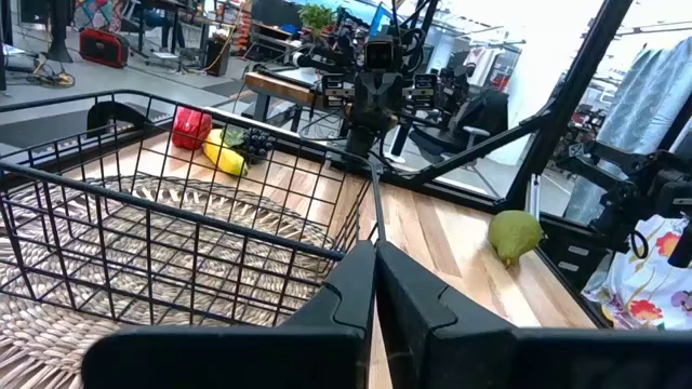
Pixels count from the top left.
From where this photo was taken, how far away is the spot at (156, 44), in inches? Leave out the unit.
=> 188.1
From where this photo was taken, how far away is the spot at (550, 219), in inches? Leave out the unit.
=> 31.0
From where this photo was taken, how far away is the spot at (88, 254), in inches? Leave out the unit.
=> 12.7
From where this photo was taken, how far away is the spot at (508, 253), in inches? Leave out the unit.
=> 22.3
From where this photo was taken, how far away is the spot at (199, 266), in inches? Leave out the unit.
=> 13.9
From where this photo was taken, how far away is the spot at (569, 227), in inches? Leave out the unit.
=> 30.6
